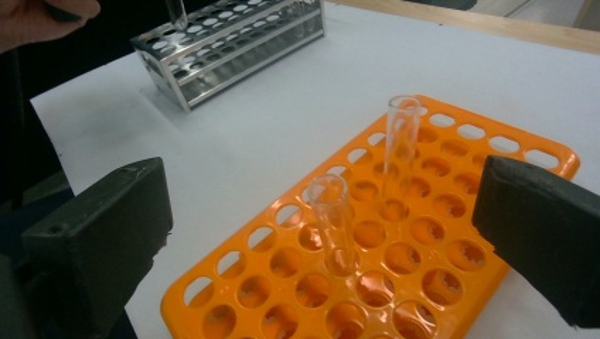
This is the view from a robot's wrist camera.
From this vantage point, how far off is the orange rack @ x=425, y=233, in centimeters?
about 17.3 cm

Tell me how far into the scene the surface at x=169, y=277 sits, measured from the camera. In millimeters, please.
about 232 mm

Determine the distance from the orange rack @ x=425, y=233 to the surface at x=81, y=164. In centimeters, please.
about 36.7 cm

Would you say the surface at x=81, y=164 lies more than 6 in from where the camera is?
yep

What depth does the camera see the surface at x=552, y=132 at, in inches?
about 10.5 in

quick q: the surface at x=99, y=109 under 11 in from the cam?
nope

